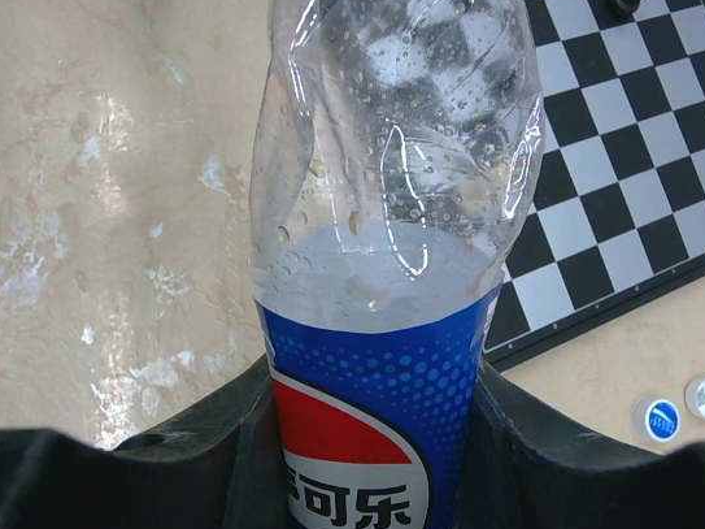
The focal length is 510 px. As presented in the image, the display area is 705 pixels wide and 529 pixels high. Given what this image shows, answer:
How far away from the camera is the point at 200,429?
7.9 centimetres

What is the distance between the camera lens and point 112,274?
297mm

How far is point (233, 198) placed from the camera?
317 millimetres

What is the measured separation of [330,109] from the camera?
0.083 metres

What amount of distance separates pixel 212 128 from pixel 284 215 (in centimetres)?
26.1

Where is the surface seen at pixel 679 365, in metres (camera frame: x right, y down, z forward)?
(0.244, 0.075, 0.362)

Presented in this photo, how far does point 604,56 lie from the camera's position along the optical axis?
1.198 feet

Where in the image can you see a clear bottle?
(390,211)

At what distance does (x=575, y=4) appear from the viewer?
0.367 m

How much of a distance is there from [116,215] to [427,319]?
267mm

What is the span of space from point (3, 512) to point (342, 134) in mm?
65

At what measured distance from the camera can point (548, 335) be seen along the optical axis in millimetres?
322

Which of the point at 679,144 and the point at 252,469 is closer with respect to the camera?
the point at 252,469

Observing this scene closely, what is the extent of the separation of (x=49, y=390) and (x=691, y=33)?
0.506 m

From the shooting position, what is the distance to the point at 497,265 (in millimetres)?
95

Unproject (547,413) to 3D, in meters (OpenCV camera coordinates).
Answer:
(0.033, 0.025, 0.084)

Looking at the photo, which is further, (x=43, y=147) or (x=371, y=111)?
(x=43, y=147)

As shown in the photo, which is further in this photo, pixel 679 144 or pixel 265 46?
pixel 679 144
